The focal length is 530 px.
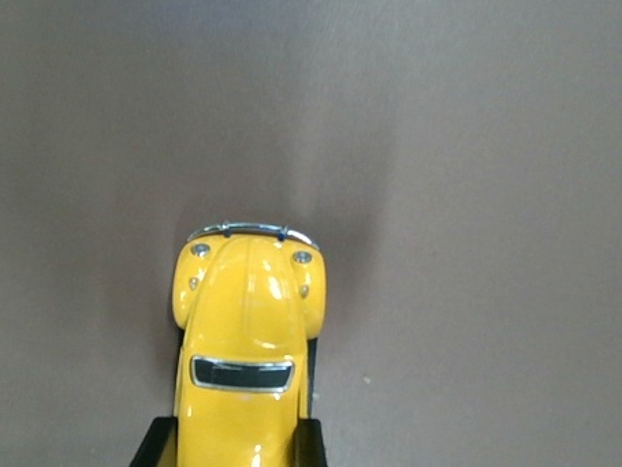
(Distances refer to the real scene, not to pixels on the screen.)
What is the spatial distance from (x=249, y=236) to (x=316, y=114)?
0.04 meters

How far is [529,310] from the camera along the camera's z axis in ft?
0.61

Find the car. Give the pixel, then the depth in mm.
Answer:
(241,352), 150 mm

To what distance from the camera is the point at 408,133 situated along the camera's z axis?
175 mm

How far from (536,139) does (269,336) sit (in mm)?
109

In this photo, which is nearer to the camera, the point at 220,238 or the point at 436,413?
the point at 220,238

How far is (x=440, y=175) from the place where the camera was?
0.18 meters

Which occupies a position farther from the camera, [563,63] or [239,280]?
[563,63]

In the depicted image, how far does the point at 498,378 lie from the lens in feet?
0.61

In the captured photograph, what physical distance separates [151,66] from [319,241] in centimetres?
7.7

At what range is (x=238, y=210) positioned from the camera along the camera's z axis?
0.17 meters

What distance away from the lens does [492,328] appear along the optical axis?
185 mm

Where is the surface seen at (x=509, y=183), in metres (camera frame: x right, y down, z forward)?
(0.065, -0.016, 0.180)

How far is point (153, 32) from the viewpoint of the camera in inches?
6.40

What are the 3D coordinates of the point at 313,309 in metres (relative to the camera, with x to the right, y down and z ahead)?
(0.001, 0.023, 0.163)

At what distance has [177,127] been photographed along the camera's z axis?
166mm

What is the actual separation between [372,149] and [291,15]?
0.05 meters
